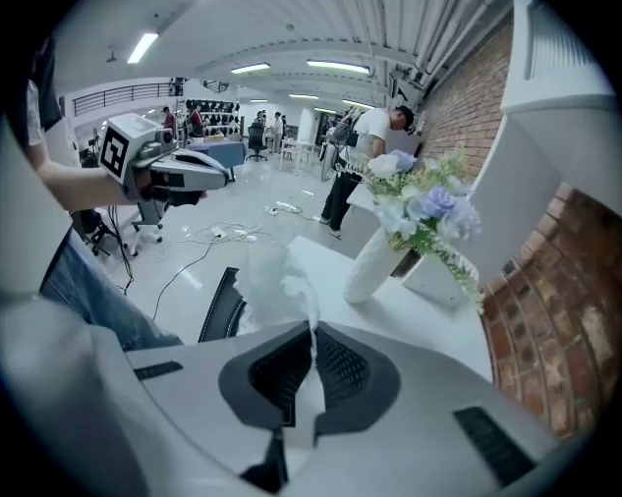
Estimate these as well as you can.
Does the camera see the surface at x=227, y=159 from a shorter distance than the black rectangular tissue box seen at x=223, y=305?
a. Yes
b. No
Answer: b. No
